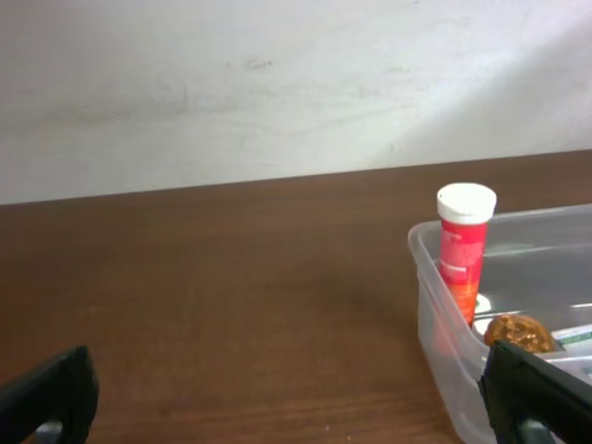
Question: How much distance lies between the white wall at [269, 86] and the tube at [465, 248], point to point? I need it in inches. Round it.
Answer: Close to 16 in.

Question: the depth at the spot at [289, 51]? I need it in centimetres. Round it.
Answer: Depth: 54 cm.

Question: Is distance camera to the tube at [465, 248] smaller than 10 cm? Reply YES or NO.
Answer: NO

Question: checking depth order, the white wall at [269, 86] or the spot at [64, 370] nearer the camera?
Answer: The spot at [64, 370] is nearer the lens.

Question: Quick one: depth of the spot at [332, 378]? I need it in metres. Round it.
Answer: Maybe 0.31 m.

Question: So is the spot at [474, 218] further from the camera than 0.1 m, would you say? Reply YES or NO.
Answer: YES

